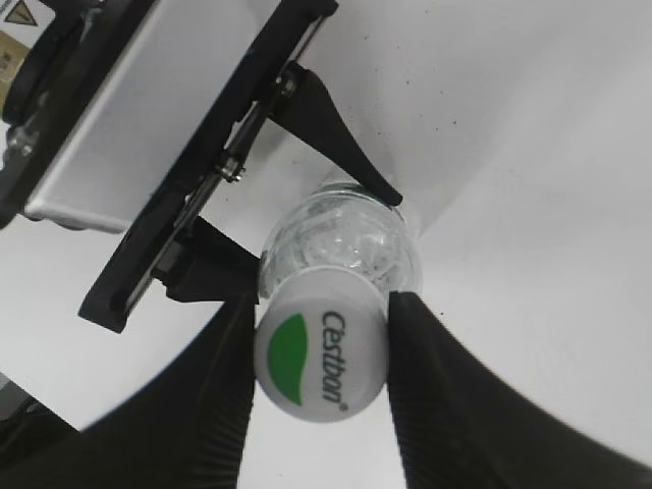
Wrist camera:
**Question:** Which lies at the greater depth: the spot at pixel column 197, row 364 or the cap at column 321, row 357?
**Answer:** the cap at column 321, row 357

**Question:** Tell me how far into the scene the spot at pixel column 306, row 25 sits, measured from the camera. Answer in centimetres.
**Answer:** approx. 19.8 centimetres

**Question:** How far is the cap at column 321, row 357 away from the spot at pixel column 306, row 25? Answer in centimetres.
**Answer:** approx. 13.9 centimetres

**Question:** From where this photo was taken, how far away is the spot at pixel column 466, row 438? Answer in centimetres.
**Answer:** approx. 6.5 centimetres

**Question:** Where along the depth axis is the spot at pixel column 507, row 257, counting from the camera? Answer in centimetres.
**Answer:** approx. 27.5 centimetres

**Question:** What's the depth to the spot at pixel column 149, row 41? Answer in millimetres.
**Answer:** approx. 109 millimetres

